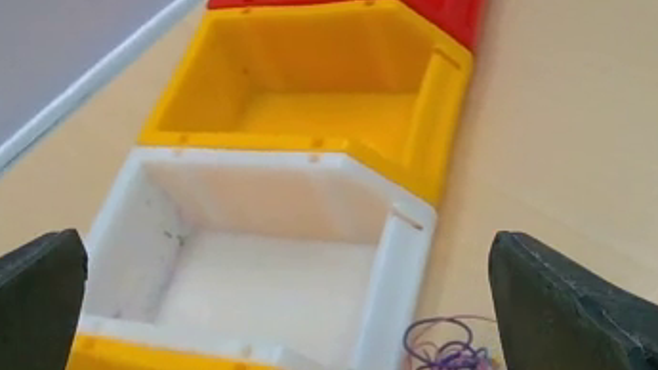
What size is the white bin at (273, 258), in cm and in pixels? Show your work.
Physical size ≈ 18.3 cm
Edge pixels: (102, 211), (416, 300)
Size in the image = √((416 − 102)² + (300 − 211)²) = 326 px
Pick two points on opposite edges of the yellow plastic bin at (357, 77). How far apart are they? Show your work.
Physical size ≈ 18.0 cm
Edge pixels: (185, 54), (458, 111)
Size in the image = √((458 − 185)² + (111 − 54)²) = 279 px
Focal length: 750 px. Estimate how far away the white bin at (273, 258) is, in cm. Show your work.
Depth = focal length × physical size ÷ size in the image = 750 × 18.3 ÷ 326 = 42.1 cm
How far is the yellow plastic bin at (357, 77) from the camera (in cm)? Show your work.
Depth = focal length × physical size ÷ size in the image = 750 × 18.0 ÷ 279 = 48.4 cm
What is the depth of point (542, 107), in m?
0.471
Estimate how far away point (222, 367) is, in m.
0.339
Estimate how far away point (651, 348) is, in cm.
8.7
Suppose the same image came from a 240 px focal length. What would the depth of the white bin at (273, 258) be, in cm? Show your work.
Depth = focal length × physical size ÷ size in the image = 240 × 18.3 ÷ 326 = 13.5 cm
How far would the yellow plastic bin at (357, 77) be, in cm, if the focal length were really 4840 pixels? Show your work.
Depth = focal length × physical size ÷ size in the image = 4840 × 18.0 ÷ 279 = 312.3 cm
